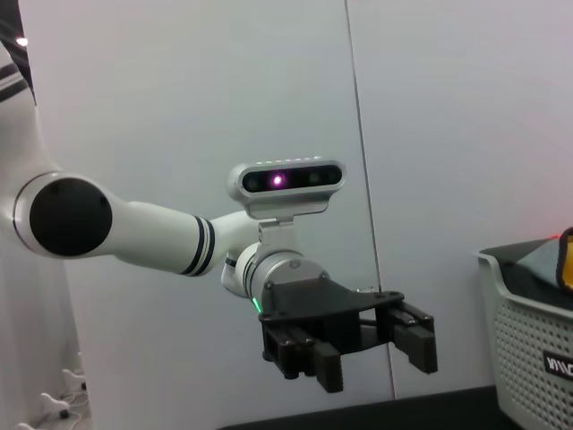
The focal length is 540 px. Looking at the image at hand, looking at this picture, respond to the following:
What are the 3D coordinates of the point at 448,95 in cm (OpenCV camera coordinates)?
(19.2, -14.9, 67.1)

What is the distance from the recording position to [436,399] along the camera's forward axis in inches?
26.18

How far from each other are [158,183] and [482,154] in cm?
40.0

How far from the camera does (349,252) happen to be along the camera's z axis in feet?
2.19

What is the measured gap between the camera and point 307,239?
26.14 inches

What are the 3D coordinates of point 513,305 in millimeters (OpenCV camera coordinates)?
(221, 90, 547)

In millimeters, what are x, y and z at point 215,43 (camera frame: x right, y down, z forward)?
(-93, -207, 653)

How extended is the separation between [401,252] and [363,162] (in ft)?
0.40

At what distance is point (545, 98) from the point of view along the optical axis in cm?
67.9

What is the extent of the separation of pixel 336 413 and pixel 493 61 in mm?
472

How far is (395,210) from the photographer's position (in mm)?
671

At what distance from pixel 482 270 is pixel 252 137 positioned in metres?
0.31

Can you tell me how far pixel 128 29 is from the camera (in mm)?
647

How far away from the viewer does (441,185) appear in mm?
674

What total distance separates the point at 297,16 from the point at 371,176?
21.2cm

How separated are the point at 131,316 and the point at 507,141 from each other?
509 mm

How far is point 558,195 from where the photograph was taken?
68.4 centimetres

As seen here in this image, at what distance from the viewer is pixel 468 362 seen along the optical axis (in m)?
0.68
